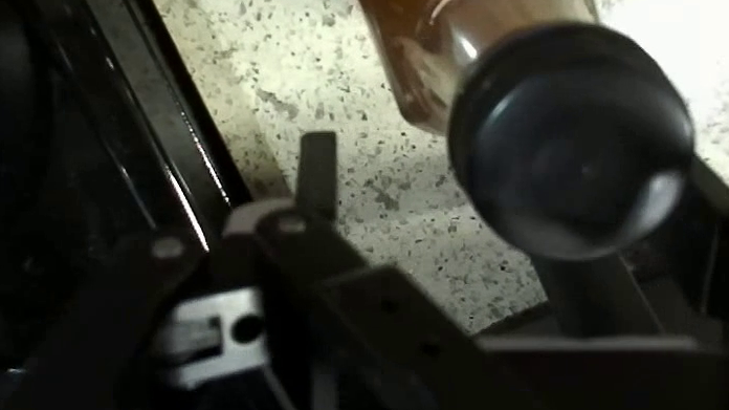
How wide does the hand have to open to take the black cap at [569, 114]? 4.0cm
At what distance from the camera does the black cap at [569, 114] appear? 12.9cm
